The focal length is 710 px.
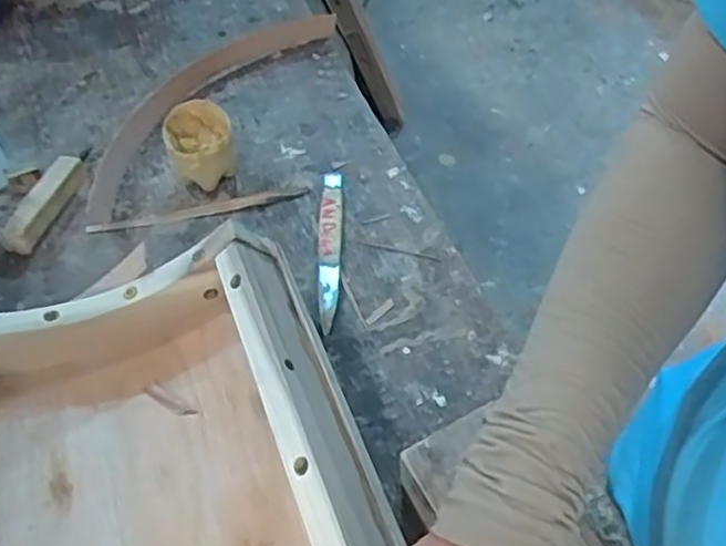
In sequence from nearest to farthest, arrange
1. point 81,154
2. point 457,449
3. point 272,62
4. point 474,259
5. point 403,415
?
point 457,449 → point 403,415 → point 81,154 → point 272,62 → point 474,259

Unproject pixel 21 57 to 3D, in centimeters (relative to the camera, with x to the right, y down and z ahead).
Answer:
(-36.3, -23.0, 75.5)

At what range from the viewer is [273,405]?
1.289 feet

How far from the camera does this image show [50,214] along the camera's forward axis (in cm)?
58.9

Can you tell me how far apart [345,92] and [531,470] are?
0.489 m

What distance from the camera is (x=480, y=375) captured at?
49.1 centimetres

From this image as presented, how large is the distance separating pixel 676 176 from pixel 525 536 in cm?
17.0

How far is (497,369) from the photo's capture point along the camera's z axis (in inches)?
19.44

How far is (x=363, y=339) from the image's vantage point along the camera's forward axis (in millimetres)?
513

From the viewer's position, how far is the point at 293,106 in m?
0.684

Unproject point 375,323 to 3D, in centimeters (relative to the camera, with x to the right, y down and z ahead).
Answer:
(0.9, 3.7, 52.3)

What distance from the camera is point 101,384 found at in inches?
18.93

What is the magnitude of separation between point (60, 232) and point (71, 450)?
213 millimetres

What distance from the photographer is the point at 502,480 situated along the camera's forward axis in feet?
0.929

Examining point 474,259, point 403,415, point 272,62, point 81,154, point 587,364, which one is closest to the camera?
point 587,364

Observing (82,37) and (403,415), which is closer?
(403,415)

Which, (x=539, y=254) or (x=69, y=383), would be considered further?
(x=539, y=254)

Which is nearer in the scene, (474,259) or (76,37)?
(76,37)

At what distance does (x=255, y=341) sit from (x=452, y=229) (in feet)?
4.261

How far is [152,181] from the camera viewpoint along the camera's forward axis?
2.046ft

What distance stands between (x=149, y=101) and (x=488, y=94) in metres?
1.558

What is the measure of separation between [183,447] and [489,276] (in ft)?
4.025

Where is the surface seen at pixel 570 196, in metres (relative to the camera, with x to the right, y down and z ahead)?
(0.516, -0.190, 1.760)
